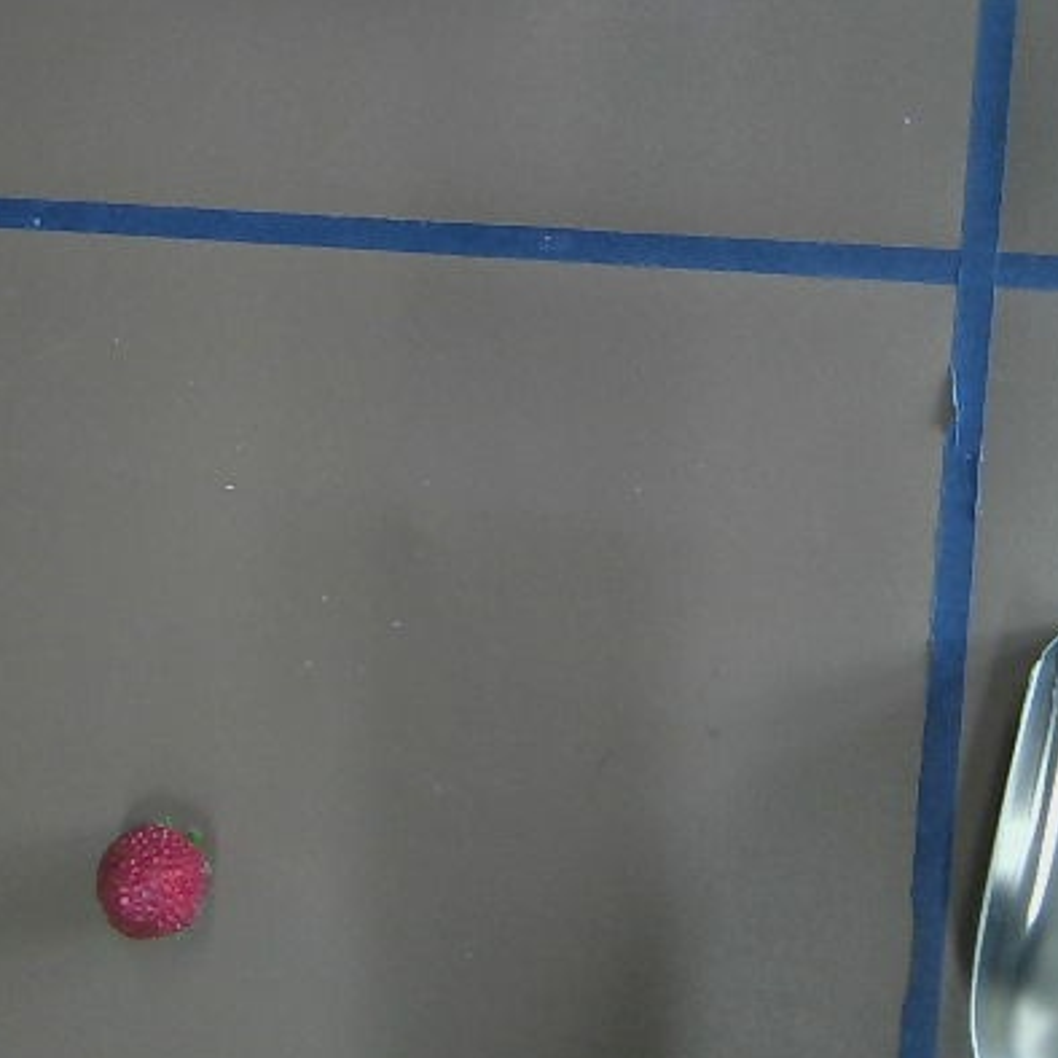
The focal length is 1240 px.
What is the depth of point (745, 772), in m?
0.353
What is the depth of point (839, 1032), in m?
0.344
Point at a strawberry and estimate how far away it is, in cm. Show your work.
Position in the image: (157, 874)
Edge pixels: (101, 897), (209, 864)
Span in the image = √((209 - 101)² + (897 - 864)²) = 113 px
Physical span ≈ 3.1 cm
Distance = focal length × physical span / span in the image = 1240 × 3.1 / 113 = 34.0 cm
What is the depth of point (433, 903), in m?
0.364
